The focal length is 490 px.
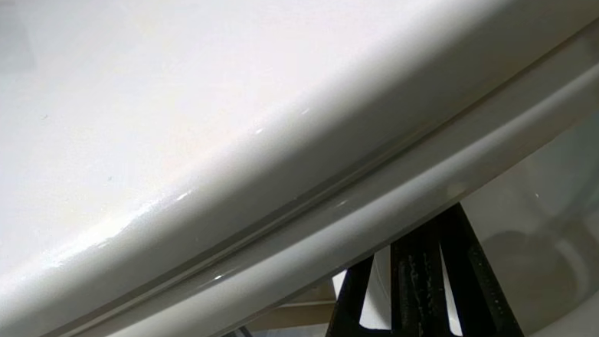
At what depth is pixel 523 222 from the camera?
420 millimetres

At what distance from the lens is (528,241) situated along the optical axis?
16.11 inches

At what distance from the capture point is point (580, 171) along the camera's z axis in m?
0.39

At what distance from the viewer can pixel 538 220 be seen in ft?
1.35

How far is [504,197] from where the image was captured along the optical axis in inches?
17.33

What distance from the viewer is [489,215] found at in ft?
1.44
